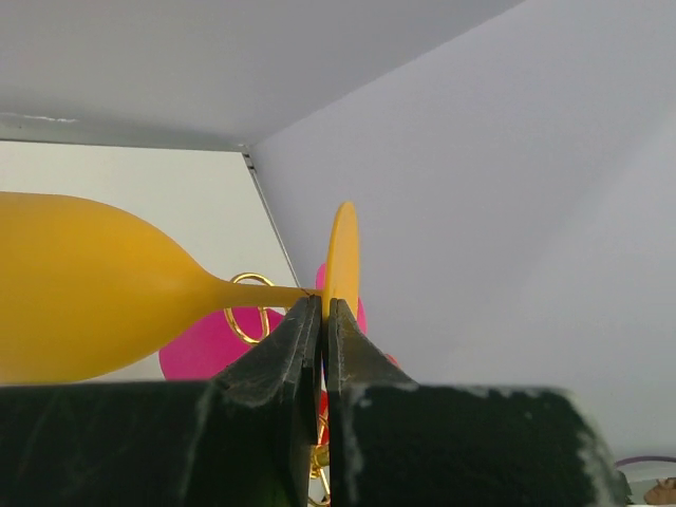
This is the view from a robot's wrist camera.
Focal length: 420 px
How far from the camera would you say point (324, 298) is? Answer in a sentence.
I'd say 0.130 metres.
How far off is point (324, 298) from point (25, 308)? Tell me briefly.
Roughly 0.093 metres in a straight line.
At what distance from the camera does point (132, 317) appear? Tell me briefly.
0.140 metres or so.
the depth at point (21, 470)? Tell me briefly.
Around 0.030 metres.
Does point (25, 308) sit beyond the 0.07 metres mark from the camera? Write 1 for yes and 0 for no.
1
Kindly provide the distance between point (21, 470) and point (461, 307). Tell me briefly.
Close to 0.957 metres.
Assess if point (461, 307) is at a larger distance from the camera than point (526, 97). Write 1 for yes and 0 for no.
1
